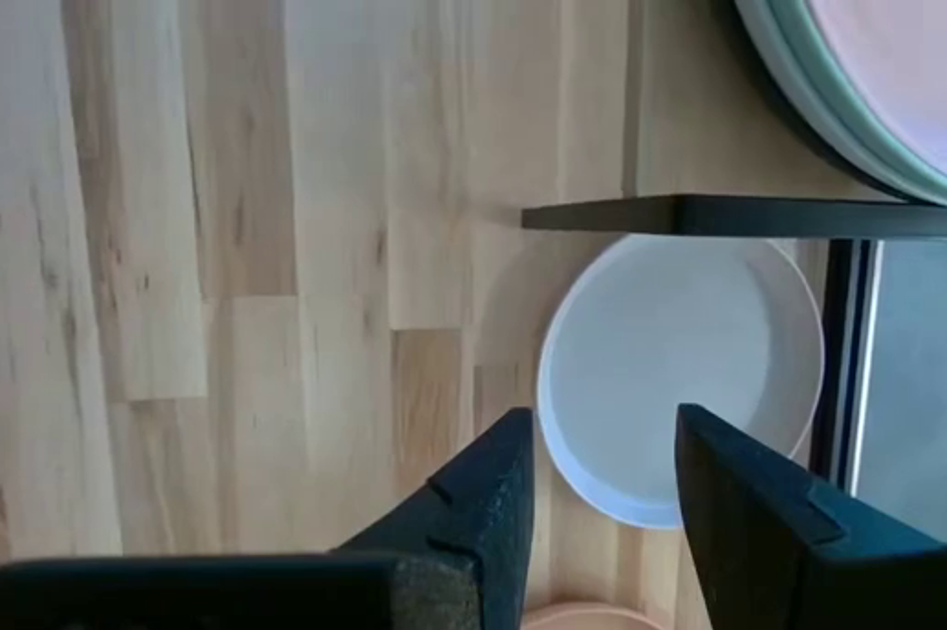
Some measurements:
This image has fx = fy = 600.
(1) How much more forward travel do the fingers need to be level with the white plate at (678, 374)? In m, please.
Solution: Roughly 0.240 metres.
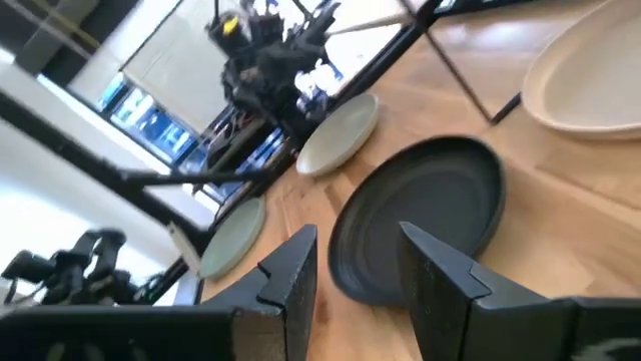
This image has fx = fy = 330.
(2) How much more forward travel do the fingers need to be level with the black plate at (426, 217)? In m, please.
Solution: Roughly 0.198 metres.
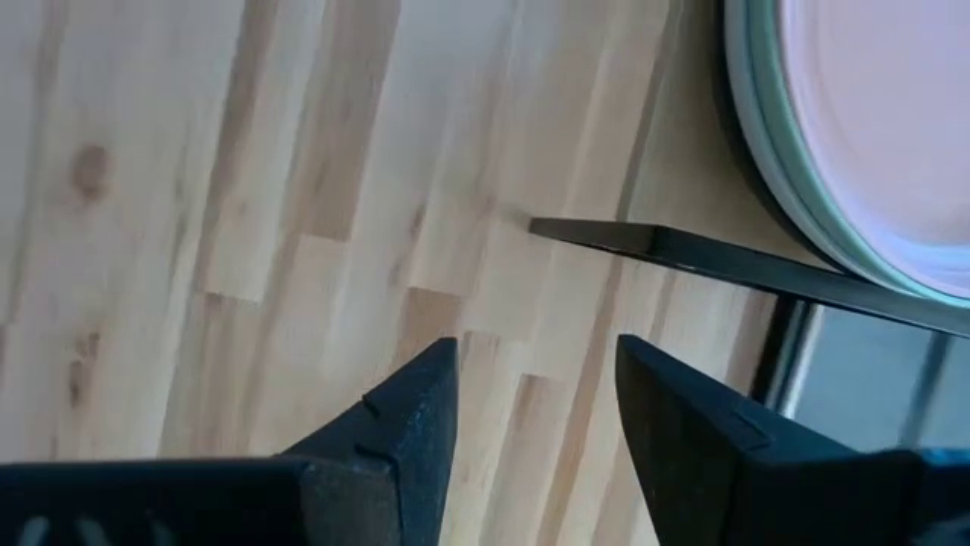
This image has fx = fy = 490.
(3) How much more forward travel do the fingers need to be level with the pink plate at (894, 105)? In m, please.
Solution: Roughly 0.079 metres.
